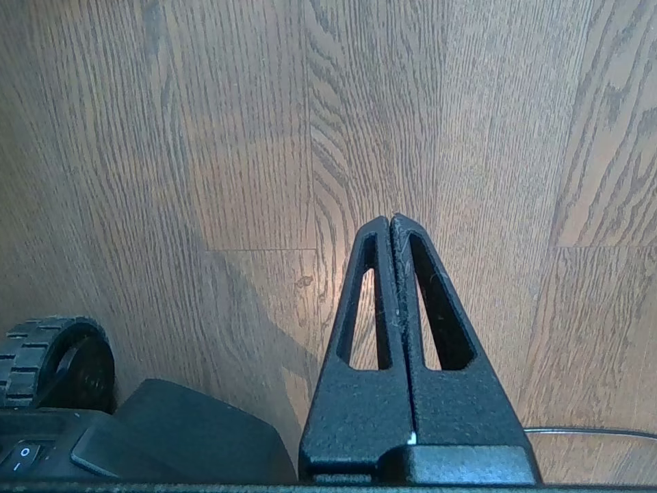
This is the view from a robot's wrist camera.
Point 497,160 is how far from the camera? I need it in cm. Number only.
42.1
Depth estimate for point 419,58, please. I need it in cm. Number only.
39.1
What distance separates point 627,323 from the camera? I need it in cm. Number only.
48.4
